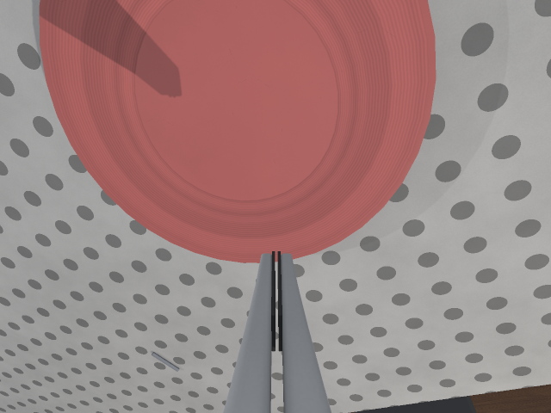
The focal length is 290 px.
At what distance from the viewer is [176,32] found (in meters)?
0.156

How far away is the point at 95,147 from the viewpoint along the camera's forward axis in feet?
0.612

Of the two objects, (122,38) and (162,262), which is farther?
(162,262)

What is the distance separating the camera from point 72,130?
0.180 meters

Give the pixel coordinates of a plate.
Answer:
(243, 113)

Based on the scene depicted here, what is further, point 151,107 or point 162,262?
point 162,262

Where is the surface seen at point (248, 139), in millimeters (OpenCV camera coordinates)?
(-17, -42, 181)

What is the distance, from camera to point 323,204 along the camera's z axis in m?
0.189

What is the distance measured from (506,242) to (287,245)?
149mm

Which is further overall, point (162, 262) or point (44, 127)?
point (162, 262)

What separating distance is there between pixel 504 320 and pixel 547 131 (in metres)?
0.156

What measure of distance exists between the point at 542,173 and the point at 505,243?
53mm

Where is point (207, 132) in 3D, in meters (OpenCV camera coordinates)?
(-0.043, -0.047, 0.182)

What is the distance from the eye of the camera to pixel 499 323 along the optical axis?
0.769ft

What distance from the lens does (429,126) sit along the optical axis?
0.166 m

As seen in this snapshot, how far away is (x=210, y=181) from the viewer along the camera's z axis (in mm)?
200

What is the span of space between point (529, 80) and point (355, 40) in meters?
0.093

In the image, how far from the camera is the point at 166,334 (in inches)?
12.04
